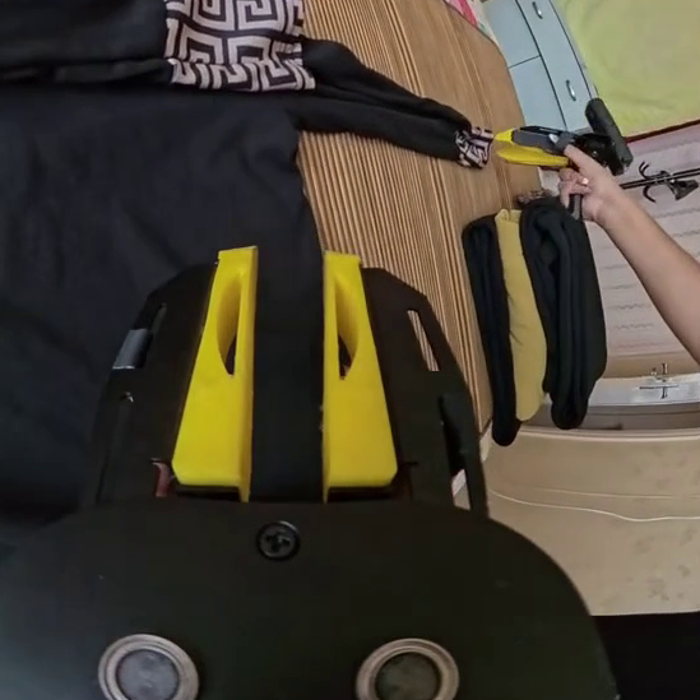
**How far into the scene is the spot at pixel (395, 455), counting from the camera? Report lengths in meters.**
I'd say 0.074 m.

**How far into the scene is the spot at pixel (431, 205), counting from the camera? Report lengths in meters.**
I'd say 0.366 m.

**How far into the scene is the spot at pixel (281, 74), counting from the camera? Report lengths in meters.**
I'd say 0.185 m.

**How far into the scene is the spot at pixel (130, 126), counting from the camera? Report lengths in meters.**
I'd say 0.135 m.

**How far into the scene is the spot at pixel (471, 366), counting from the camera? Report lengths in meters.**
I'd say 0.431 m.

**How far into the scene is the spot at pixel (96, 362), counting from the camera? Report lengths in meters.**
I'd say 0.140 m.

